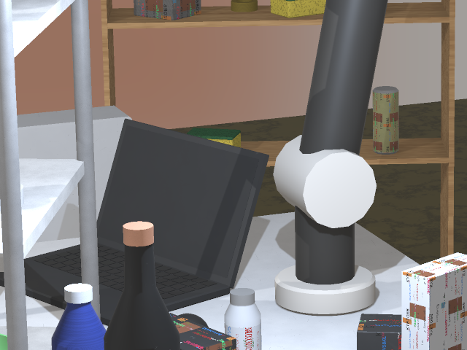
the bottle at x=244, y=319 → the point at x=115, y=265 length (metres): 0.4
depth to the laptop at x=182, y=210 (metres): 2.9
the bottle at x=244, y=319 vs the point at x=263, y=146 nearer: bottle at x=244, y=319
distance from the point at x=337, y=296 to the laptop at x=182, y=210 (metres): 0.3
estimated 3D distance, the point at x=263, y=146 to the point at x=325, y=231 (metres): 1.7
range to the point at x=337, y=296 (metres): 2.7
distance from the point at x=209, y=223 to the point at x=301, y=318 (metres): 0.2
